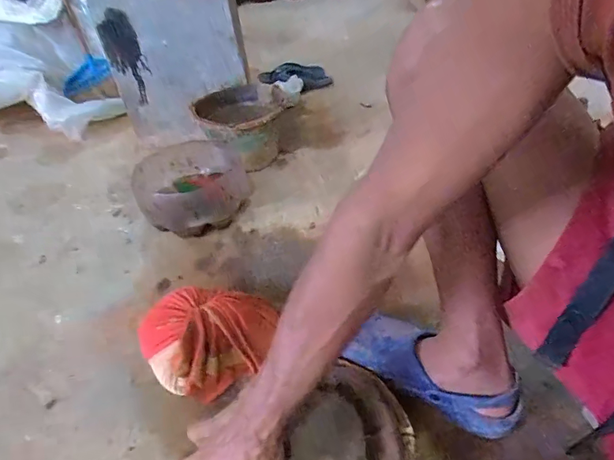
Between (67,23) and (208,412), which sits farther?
(67,23)

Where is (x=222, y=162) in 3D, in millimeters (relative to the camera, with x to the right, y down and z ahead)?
(-222, -176, 1067)

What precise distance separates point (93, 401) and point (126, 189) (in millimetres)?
623

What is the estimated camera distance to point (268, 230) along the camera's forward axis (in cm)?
89.4

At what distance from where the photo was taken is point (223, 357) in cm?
61.4

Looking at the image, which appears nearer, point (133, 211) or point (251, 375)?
point (251, 375)

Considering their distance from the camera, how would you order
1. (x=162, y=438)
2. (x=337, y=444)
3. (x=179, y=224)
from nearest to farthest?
(x=337, y=444), (x=162, y=438), (x=179, y=224)

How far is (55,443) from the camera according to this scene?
0.568m

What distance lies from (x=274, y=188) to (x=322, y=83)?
671mm

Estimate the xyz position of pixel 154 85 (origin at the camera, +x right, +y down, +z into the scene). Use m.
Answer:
(-0.453, -0.428, 1.206)

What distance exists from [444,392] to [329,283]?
260 mm

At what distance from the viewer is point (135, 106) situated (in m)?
1.222

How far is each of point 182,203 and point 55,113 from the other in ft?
2.699

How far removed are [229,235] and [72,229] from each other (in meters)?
0.373

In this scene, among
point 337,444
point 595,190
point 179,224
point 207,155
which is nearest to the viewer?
point 595,190

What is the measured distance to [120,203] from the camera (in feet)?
3.456

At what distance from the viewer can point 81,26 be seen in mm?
1565

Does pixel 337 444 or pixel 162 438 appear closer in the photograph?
pixel 337 444

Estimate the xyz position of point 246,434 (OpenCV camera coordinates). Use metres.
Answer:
(-0.063, 0.211, 0.422)

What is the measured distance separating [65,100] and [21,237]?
68.4 centimetres

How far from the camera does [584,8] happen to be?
0.183 meters

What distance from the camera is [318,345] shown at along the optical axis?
0.391m

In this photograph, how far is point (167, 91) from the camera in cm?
124.8
